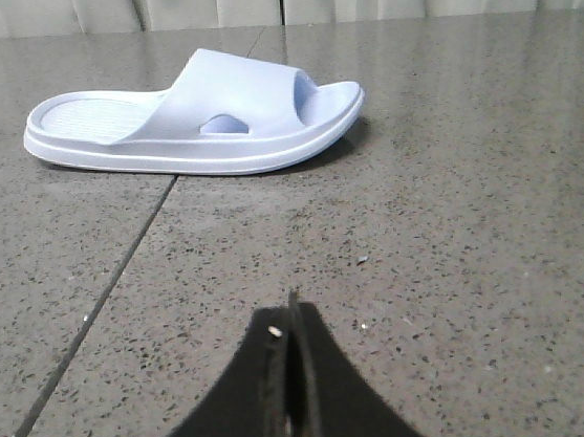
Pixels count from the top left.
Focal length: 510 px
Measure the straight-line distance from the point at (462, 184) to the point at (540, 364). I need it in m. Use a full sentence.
The direct distance between the point at (462, 184) and the point at (540, 364) works out to 0.133m.

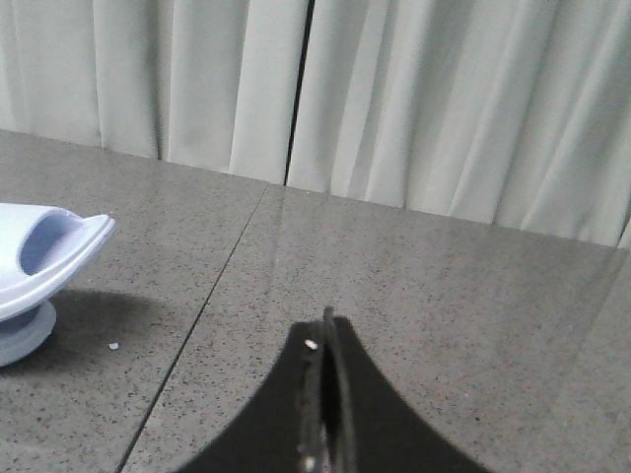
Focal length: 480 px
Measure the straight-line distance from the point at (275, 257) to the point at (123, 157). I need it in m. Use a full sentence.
The direct distance between the point at (275, 257) and the point at (123, 157) works out to 0.352m.

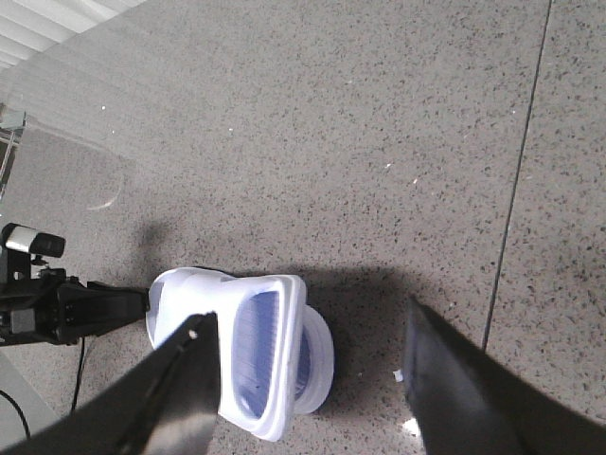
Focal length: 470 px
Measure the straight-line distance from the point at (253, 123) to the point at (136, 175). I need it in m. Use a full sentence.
The direct distance between the point at (253, 123) and the point at (136, 175) works out to 0.234m.

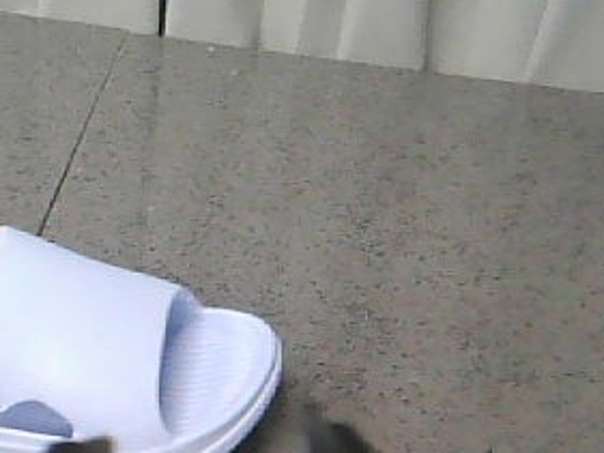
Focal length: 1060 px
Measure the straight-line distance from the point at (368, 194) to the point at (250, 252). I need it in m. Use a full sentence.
The direct distance between the point at (368, 194) and the point at (250, 252) works out to 0.098m.

